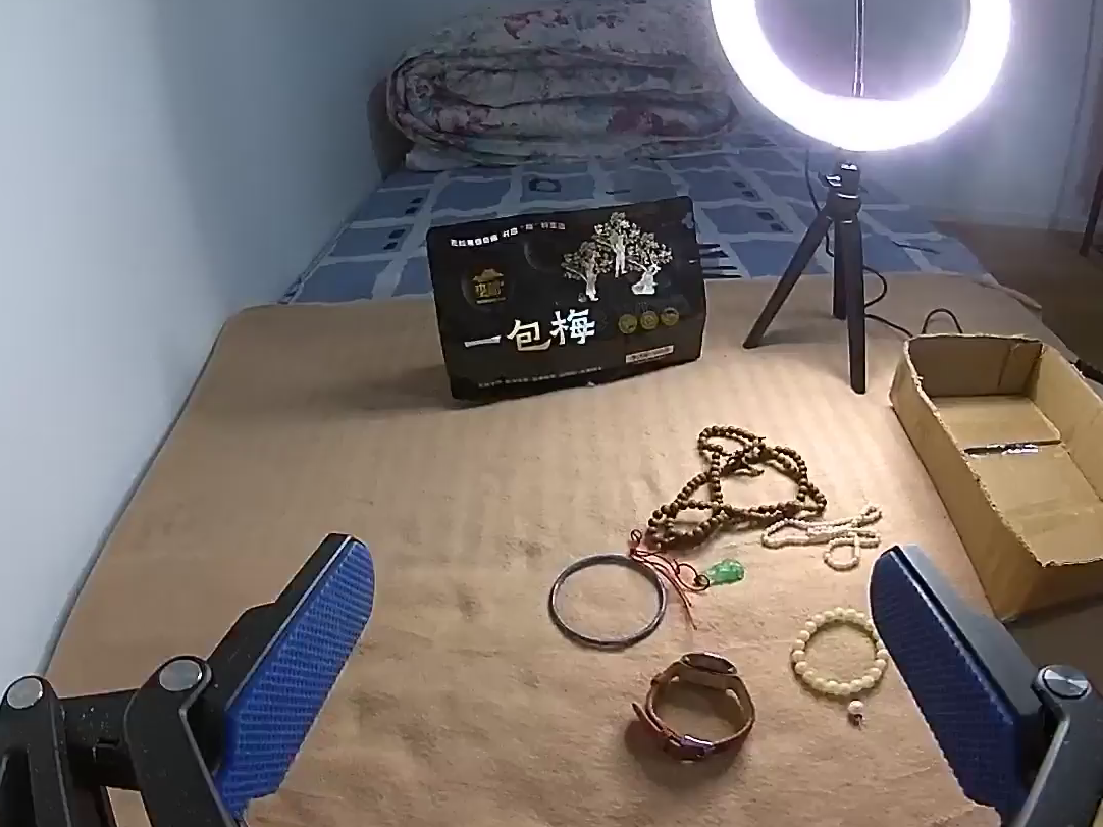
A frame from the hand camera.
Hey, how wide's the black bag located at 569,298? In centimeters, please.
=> My estimate is 14.9 centimeters.
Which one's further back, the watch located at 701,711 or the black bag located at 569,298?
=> The black bag, by depth.
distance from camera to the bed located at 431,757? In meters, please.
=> Roughly 0.283 meters from the viewpoint.
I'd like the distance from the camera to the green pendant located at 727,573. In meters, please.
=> It's about 0.388 meters away.
